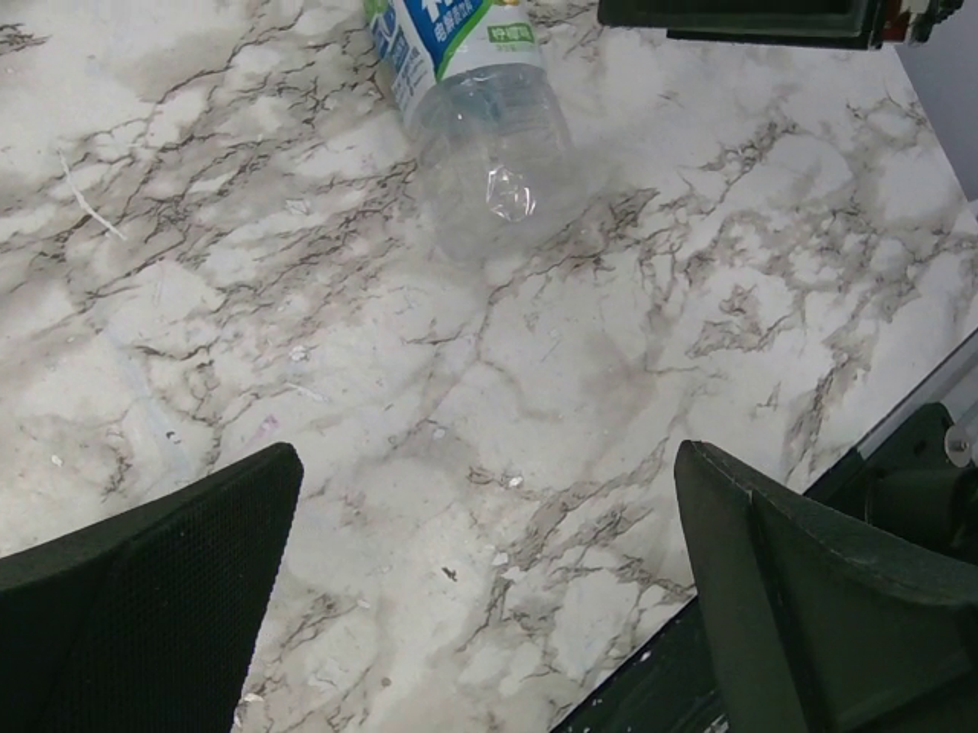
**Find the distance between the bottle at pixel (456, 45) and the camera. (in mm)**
279 millimeters

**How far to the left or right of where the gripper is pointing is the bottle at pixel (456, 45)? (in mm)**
Left: 17 millimeters

